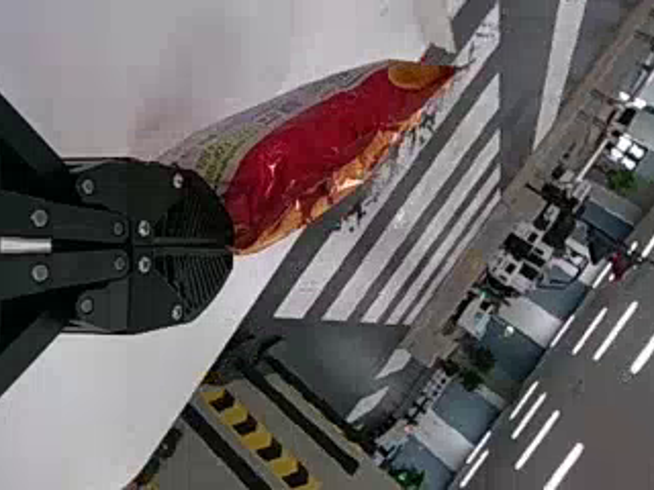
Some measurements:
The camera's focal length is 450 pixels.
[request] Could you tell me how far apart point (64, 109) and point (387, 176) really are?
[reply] Roughly 247.3 centimetres in a straight line.
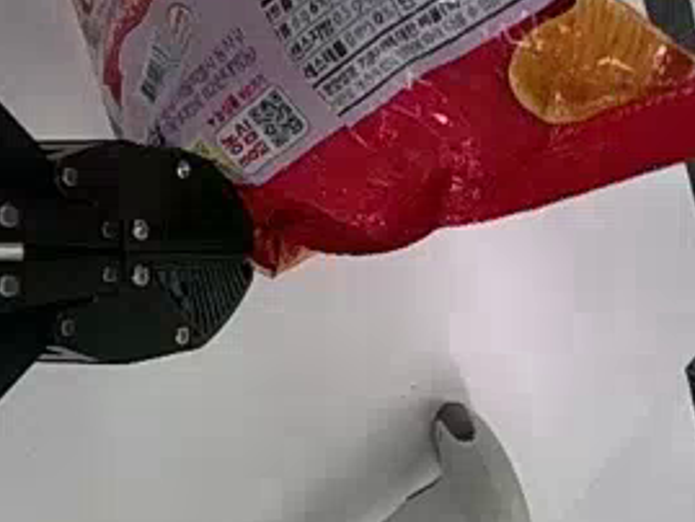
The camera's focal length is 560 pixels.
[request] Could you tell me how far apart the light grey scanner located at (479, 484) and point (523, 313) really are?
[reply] Roughly 14.5 centimetres in a straight line.
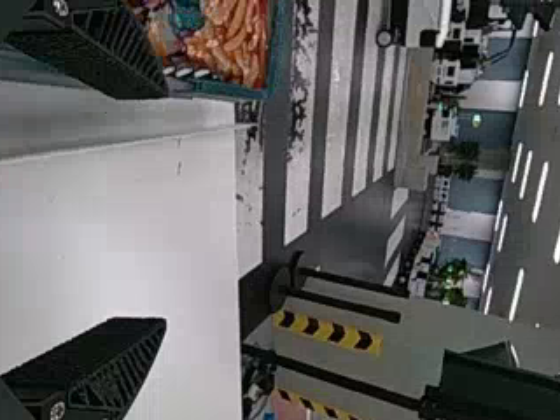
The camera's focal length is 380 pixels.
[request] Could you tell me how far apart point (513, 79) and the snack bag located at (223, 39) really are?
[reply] Roughly 1563.4 centimetres in a straight line.
